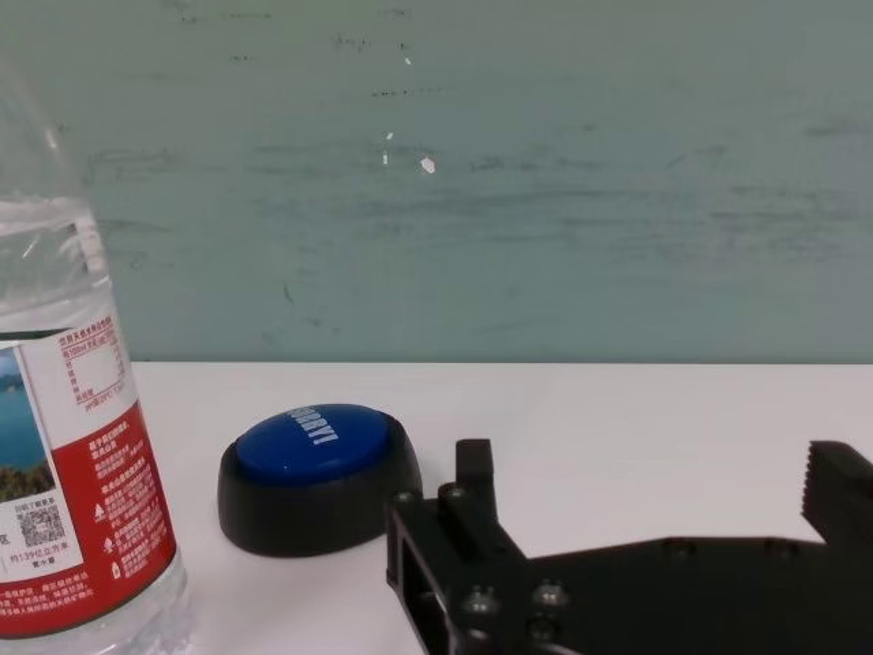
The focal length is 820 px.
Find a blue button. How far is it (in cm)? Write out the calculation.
Location: (314, 444)
Edge pixels: (239, 459), (386, 430)
Size in pixels = sqrt((386 - 239)^2 + (459 - 430)^2) = 150 px
Physical size: about 6.2 cm
Depth = focal length * physical size / size in pixels = 820 * 6.2 / 150 = 33.9 cm
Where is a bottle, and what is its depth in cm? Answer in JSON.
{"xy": [92, 569], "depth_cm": 23.5}
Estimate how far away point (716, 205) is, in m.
0.451
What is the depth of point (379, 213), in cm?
50.4
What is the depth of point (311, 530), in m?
0.322
